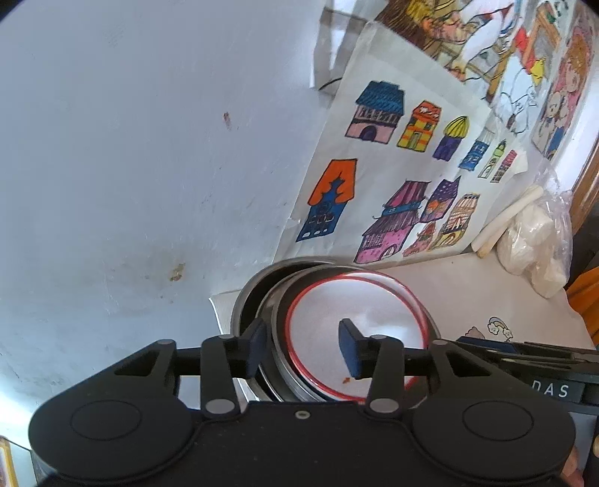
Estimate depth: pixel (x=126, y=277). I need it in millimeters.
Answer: 185
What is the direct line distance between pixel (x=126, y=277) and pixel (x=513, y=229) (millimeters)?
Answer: 602
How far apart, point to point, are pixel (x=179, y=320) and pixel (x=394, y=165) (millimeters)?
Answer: 243
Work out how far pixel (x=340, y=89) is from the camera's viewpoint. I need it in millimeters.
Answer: 155
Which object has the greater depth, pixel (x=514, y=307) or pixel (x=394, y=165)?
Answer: pixel (x=514, y=307)
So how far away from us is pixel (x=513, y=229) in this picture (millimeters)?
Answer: 430
